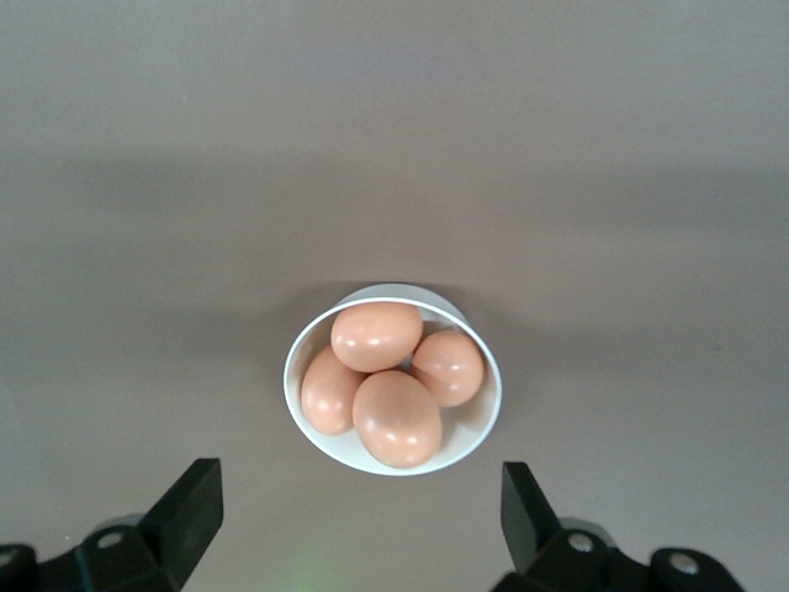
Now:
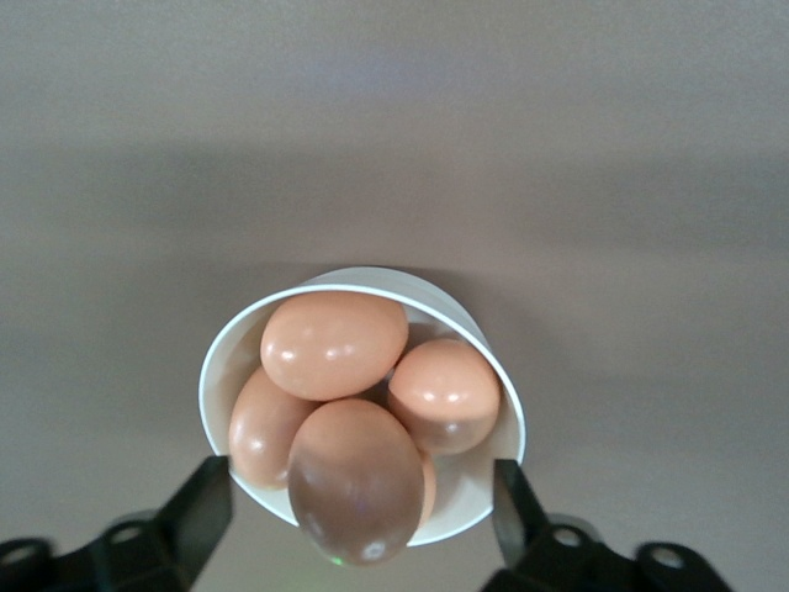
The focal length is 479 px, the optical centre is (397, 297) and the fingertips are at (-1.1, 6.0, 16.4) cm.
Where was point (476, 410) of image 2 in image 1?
[469, 375]
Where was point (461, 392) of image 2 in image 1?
[460, 364]
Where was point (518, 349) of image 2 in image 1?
[494, 335]
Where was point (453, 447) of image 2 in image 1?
[454, 400]
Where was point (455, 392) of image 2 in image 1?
[456, 364]
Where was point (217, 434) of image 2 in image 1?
[294, 400]
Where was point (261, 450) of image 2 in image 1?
[327, 409]
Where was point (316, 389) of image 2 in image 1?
[367, 364]
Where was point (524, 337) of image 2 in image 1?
[499, 326]
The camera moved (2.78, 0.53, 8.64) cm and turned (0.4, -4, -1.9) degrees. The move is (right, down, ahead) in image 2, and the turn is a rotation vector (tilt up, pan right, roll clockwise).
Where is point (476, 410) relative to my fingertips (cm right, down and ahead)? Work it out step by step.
In image 1: (469, 375)
Lens distortion: small
With the camera's turn undone = (469, 375) rotated by (-0.4, 4, 1.9) degrees = (501, 382)
Disparity in y = 382 - 410 = -28 px
Pixels from centre = 382 - 297 = 85 px
Depth = (focal length * move down - pixels from centre * move ahead) / disparity = (479 * 0.53 - 85 * 8.64) / (-28) = (253.87 - 734.4) / (-28) = -480.53 / (-28) = 17.2 cm
Right of the camera = (x - centre x) * depth / focal length = (476 - 397) * 17.2 / 479 = 2.8 cm
Down from the camera = (y - centre y) * depth / focal length = (410 - 297) * 17.2 / 479 = 4.1 cm
Offset = (right, down, depth) - fingertips = (2.8, 4.1, 17.2) - (-1.1, 6.0, 16.4) = (3.9, -1.9, 0.8) cm
Would closing now pinch that exact spot? no
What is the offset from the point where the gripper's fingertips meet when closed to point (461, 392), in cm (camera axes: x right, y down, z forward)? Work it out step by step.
In image 1: (460, 364)
Lens distortion: small
With the camera's turn undone = (460, 364) rotated by (-0.4, 4, 1.9) degrees = (492, 371)
Disparity in x = 492 - 461 = 31 px
Pixels from centre = 492 - 397 = 95 px
Depth = (focal length * move right - pixels from centre * move ahead) / disparity = (479 * 2.78 - 95 * 8.64) / 31 = (1331.62 - 820.8) / 31 = 510.82 / 31 = 16.5 cm
Right of the camera = (x - centre x) * depth / focal length = (461 - 397) * 16.5 / 479 = 2.2 cm
Down from the camera = (y - centre y) * depth / focal length = (392 - 297) * 16.5 / 479 = 3.3 cm
Offset = (right, down, depth) - fingertips = (2.2, 3.3, 16.5) - (-1.1, 6.0, 16.4) = (3.3, -2.7, 0.1) cm
Would closing now pinch that exact spot? no
